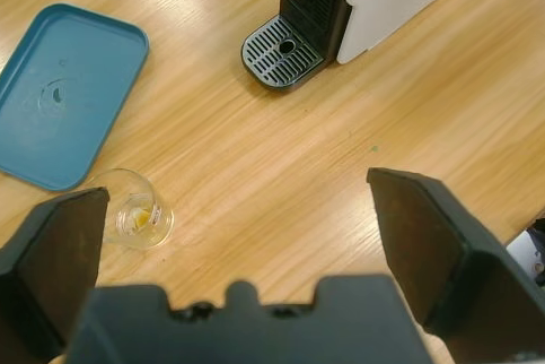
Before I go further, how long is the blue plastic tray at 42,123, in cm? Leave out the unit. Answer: 23.9
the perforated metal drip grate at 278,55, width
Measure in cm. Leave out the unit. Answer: 8.3
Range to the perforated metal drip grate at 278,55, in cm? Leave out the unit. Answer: 40.0
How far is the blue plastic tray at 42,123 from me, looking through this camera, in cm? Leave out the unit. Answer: 42.6
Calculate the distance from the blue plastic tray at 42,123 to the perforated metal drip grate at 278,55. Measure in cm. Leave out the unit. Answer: 30.7
